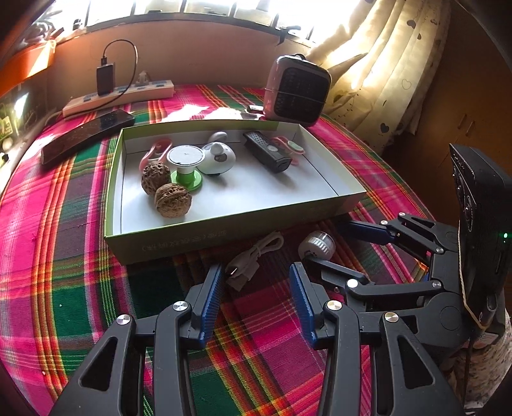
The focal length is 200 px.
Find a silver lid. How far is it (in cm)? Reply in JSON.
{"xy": [316, 244], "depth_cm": 14.1}
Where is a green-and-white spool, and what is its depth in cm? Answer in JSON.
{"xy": [185, 163], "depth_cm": 14.8}
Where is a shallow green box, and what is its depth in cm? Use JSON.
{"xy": [224, 228], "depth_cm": 12.8}
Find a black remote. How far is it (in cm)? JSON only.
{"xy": [267, 153], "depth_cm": 20.9}
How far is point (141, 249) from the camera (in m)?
0.11
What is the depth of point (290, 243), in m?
0.17
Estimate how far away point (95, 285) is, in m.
0.10
